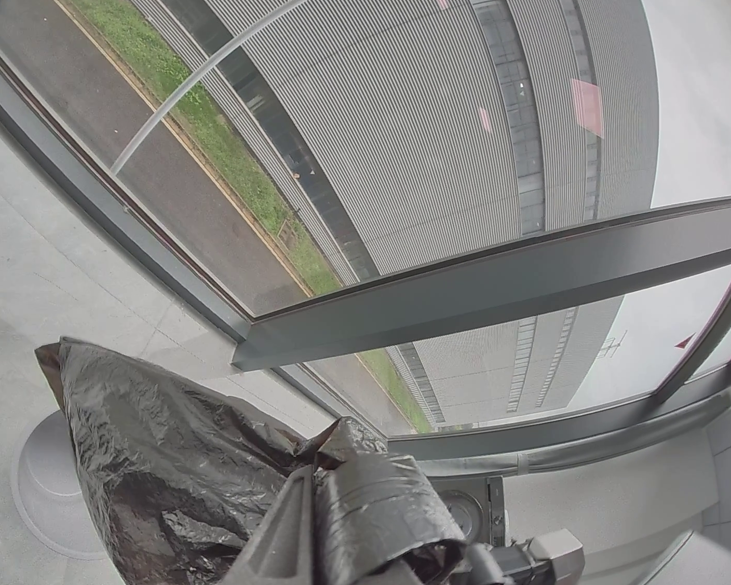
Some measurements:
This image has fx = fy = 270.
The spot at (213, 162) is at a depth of 46.3 centimetres.
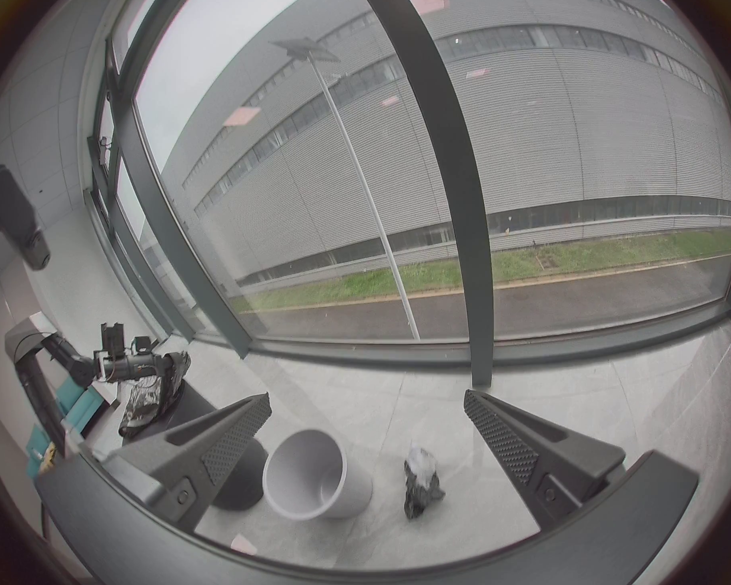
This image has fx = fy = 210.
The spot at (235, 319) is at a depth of 118.4 centimetres.
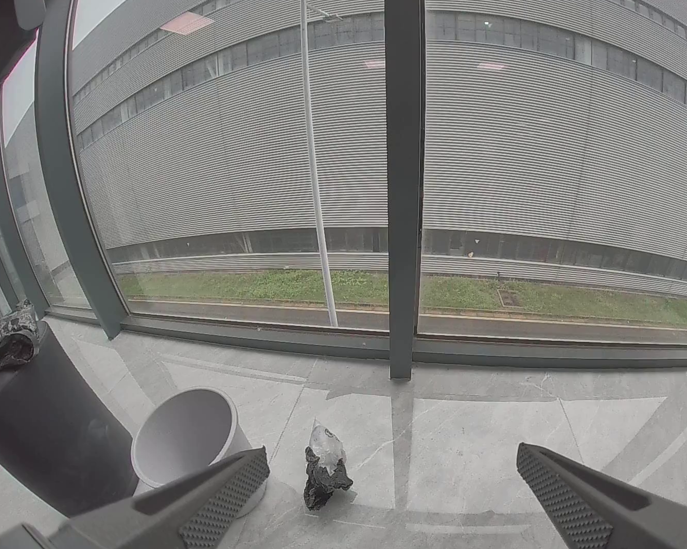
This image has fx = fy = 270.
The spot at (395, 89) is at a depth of 45.1 centimetres.
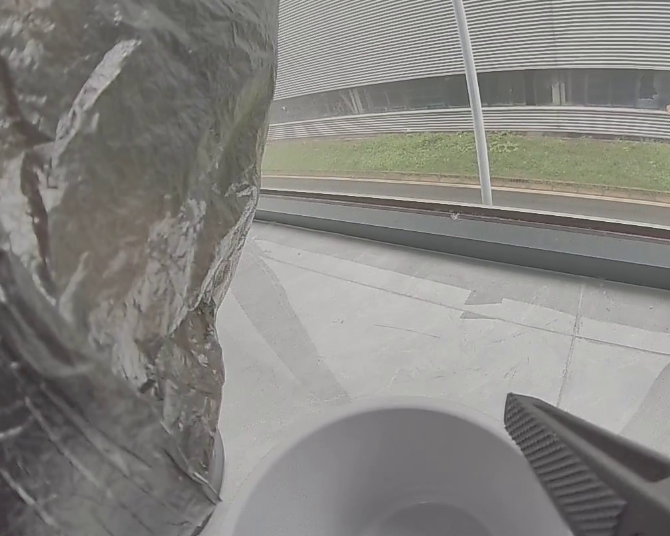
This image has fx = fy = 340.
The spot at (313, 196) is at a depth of 85.0 centimetres.
